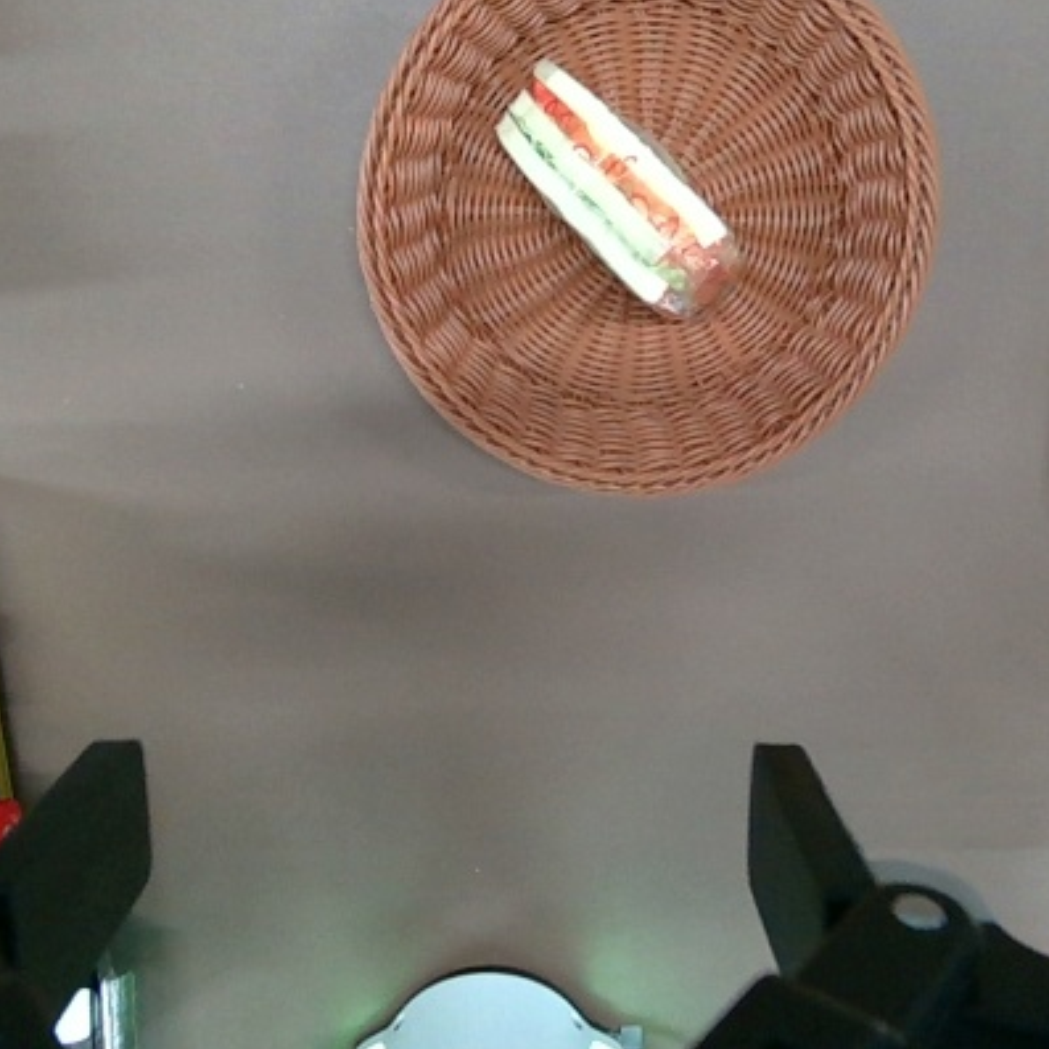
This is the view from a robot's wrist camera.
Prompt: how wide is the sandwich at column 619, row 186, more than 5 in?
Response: no

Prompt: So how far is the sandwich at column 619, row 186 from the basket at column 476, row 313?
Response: approximately 5.1 in

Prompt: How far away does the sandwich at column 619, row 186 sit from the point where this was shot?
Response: approximately 18.7 in

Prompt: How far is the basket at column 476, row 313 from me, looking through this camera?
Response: approximately 22.6 in

